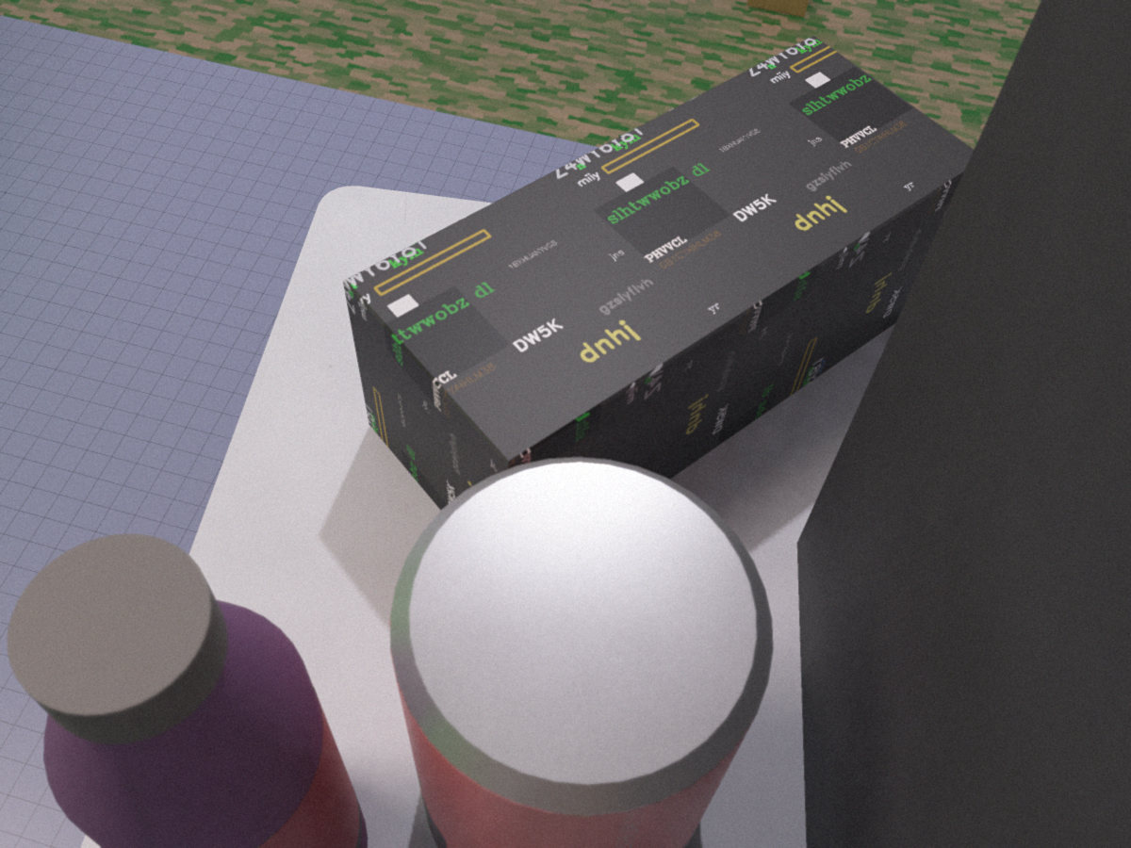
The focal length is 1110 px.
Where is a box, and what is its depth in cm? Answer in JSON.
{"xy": [658, 280], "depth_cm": 31.0}
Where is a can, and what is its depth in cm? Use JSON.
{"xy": [577, 658], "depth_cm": 20.5}
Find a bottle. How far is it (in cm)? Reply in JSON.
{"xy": [174, 708], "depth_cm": 17.0}
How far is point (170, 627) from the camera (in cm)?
16.9
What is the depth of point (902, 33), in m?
1.65
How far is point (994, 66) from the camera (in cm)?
161.7
